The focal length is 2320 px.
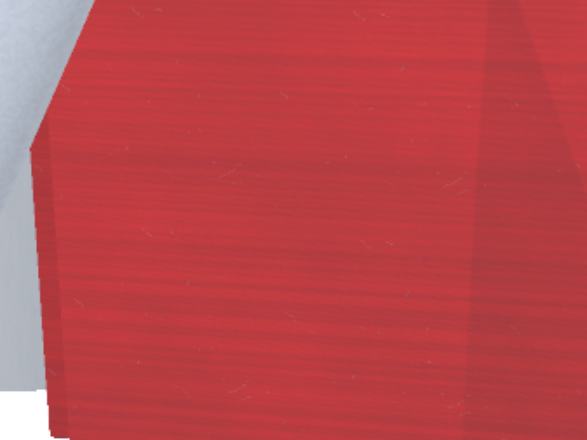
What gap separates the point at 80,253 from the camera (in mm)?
525

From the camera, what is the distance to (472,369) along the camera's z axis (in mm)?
506

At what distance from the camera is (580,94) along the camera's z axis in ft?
1.581

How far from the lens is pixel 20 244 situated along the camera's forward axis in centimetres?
265.9

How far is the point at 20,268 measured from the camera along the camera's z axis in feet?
8.699

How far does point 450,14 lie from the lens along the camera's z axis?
0.485 metres
